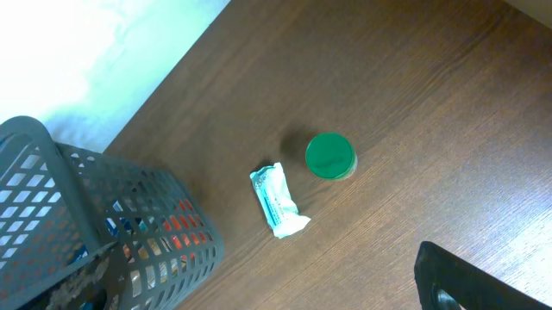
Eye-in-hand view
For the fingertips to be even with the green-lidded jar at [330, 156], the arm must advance 0.28 meters.
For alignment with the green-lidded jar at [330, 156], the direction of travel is right.
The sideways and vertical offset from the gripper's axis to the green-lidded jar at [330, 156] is 0.08 meters to the right and 0.09 meters down.
